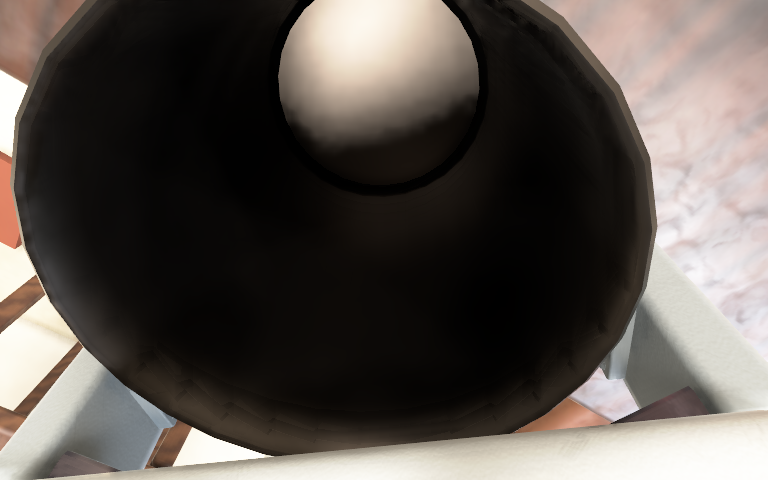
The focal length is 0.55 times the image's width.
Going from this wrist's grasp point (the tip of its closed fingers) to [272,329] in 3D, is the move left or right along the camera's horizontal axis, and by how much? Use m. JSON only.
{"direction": "left", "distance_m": 0.028}

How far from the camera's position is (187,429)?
90.8cm

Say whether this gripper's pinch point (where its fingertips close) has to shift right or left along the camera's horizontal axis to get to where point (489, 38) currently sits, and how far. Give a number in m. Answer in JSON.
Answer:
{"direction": "right", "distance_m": 0.035}

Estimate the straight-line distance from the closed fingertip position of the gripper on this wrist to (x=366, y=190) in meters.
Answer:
0.06

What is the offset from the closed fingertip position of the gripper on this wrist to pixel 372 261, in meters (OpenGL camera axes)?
(-0.002, -0.020, -0.012)

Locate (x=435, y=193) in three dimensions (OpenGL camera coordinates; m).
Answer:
(0.023, 0.020, -0.188)

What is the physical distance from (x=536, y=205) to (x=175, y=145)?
0.301ft

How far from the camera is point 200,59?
101 mm

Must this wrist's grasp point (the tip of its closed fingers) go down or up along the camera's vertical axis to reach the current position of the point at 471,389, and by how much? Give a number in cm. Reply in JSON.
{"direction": "down", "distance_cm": 4.7}

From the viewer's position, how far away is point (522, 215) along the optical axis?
11.8 cm

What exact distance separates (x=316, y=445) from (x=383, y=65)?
14.5 cm

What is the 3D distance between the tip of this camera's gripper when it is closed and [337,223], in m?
0.04

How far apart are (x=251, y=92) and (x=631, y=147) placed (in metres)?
0.14

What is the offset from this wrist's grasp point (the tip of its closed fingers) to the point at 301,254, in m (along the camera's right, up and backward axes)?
(-0.026, -0.018, -0.004)

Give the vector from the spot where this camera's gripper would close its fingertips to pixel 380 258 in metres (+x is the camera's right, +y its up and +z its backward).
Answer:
(0.001, -0.019, -0.014)

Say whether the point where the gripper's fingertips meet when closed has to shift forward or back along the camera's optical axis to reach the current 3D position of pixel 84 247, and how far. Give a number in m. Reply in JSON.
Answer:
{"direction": "back", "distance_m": 0.069}

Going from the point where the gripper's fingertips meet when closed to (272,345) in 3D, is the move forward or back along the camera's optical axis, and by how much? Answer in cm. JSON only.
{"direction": "back", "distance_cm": 3.2}

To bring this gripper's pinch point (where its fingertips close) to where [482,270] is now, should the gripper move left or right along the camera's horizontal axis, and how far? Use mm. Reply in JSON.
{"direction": "right", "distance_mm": 31}

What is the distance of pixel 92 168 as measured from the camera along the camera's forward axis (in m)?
0.07

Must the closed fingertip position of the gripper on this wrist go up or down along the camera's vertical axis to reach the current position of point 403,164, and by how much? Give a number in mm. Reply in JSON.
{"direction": "up", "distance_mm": 23}
